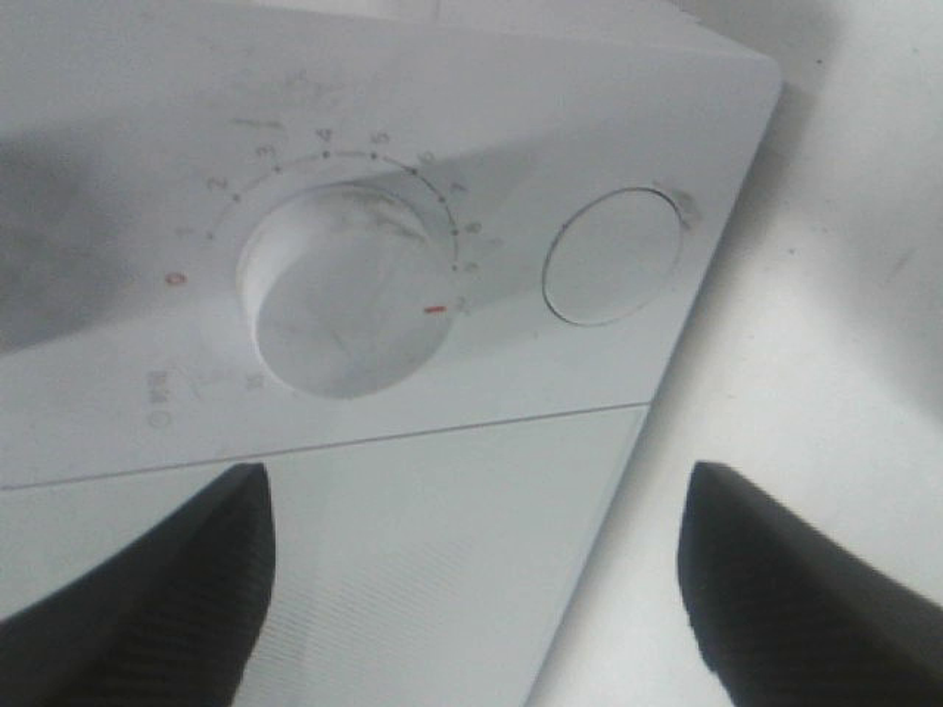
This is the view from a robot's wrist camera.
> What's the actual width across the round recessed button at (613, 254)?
around 1.4 in
